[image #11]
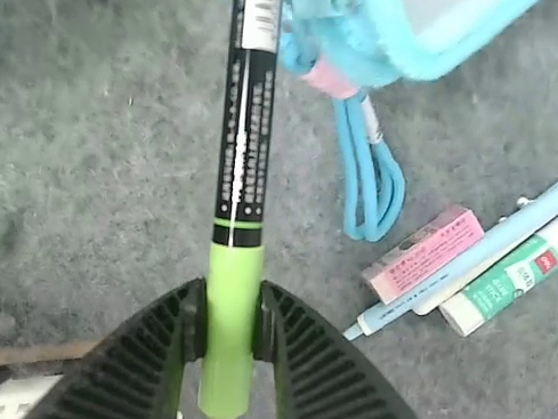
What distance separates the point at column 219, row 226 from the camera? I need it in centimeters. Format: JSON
{"answer_cm": 12.5}

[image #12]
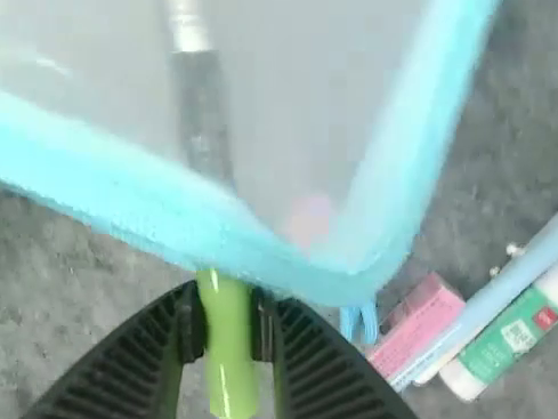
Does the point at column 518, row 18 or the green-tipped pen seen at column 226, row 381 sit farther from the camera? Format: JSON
{"answer": "point at column 518, row 18"}

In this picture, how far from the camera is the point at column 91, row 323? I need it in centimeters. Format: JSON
{"answer_cm": 24.2}

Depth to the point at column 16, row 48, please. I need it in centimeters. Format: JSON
{"answer_cm": 19.6}

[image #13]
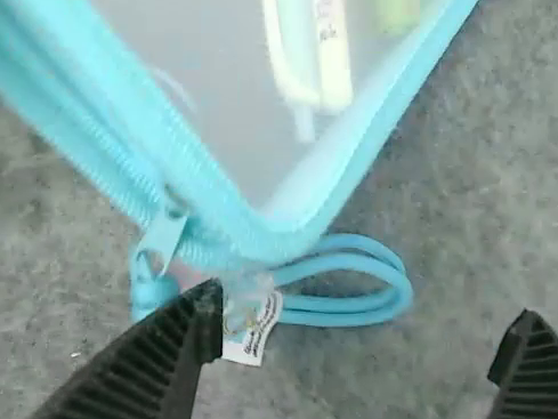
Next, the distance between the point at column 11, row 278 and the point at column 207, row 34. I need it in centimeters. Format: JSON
{"answer_cm": 11.4}

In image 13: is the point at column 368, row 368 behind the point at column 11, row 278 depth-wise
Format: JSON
{"answer": true}

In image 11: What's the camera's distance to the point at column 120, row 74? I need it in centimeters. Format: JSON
{"answer_cm": 22.3}

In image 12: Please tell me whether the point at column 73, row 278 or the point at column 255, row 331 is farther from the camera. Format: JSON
{"answer": "point at column 73, row 278"}

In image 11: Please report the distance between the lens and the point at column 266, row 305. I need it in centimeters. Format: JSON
{"answer_cm": 12.4}

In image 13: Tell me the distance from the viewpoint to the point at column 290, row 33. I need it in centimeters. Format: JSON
{"answer_cm": 20.6}

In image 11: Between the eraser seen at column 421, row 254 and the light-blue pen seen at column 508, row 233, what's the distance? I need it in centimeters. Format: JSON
{"answer_cm": 4.6}

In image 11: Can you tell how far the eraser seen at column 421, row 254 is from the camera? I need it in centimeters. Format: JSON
{"answer_cm": 24.5}

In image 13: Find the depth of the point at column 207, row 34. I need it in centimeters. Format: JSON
{"answer_cm": 19.7}

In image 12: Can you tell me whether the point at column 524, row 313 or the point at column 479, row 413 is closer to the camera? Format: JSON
{"answer": "point at column 524, row 313"}

